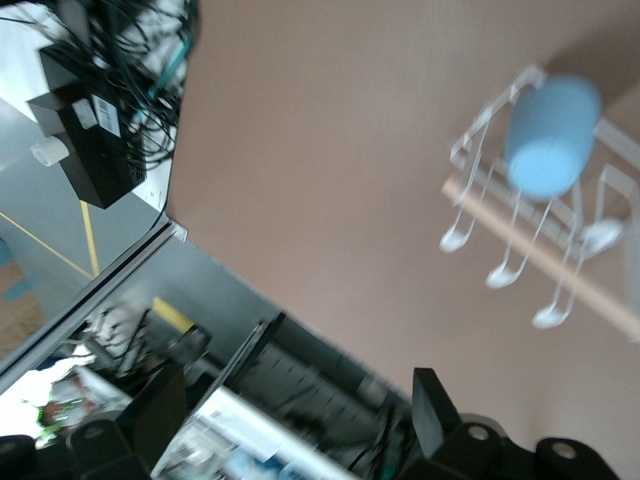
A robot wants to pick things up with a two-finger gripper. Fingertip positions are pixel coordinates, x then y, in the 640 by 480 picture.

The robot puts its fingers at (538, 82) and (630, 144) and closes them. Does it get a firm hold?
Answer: No

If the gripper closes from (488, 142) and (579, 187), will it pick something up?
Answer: Yes

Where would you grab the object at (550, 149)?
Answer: [[492, 145], [607, 145]]

